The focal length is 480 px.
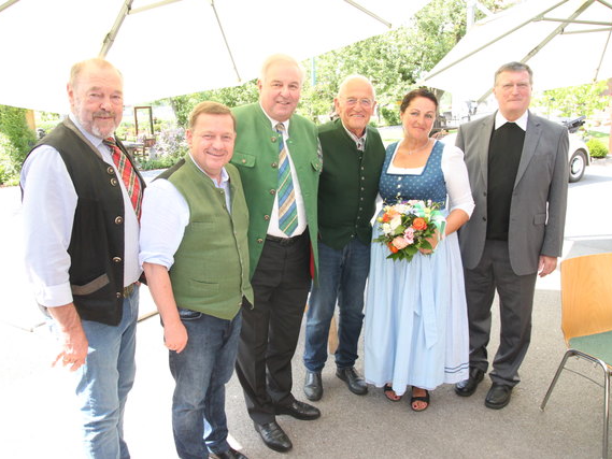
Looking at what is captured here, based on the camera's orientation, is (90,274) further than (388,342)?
No

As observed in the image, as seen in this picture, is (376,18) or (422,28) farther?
(422,28)

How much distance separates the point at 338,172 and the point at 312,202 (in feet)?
1.23

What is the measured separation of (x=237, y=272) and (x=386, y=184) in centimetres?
135

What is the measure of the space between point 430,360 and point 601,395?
1395mm

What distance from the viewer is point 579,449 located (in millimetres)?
2915

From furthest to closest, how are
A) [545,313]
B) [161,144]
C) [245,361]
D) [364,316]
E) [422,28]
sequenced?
[422,28]
[161,144]
[545,313]
[364,316]
[245,361]

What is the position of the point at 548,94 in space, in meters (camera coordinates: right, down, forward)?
(8.01, -4.49, 16.02)

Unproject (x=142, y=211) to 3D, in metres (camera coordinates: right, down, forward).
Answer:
(-0.71, -0.08, 2.08)

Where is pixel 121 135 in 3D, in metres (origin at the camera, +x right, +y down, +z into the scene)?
(-9.57, -4.84, 24.57)

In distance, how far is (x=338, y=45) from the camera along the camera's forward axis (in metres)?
4.15

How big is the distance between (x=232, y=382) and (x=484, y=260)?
211 cm

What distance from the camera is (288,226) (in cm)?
276

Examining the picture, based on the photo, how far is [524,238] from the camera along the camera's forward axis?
3.19 metres

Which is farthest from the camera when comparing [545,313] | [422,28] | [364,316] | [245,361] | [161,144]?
[422,28]

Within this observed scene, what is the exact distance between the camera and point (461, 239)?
11.2 feet

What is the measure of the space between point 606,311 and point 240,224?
2.60m

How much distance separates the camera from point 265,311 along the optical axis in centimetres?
287

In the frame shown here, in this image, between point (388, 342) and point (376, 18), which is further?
point (376, 18)

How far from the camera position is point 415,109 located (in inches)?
118

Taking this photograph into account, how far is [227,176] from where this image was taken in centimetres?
237

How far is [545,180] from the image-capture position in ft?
10.4

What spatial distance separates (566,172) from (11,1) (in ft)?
11.1
